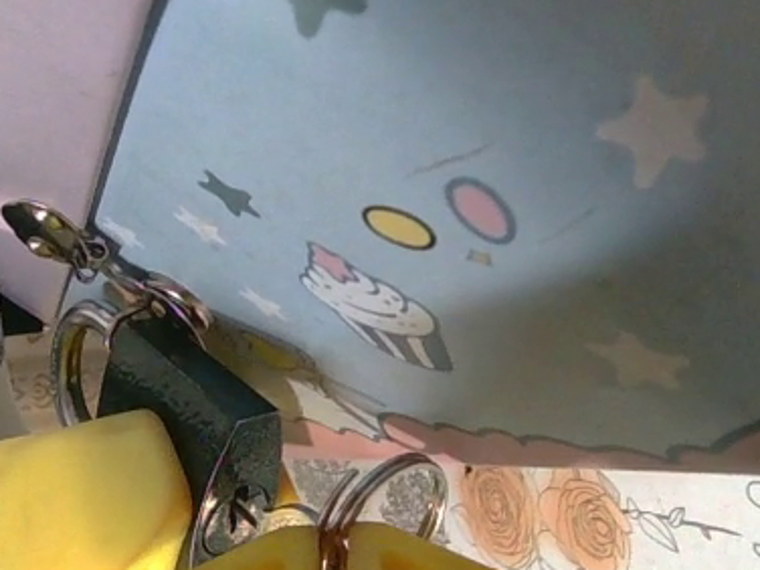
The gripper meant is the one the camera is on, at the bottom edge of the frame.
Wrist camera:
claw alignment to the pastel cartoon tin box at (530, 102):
0.5 inches to the right and 2.4 inches up.
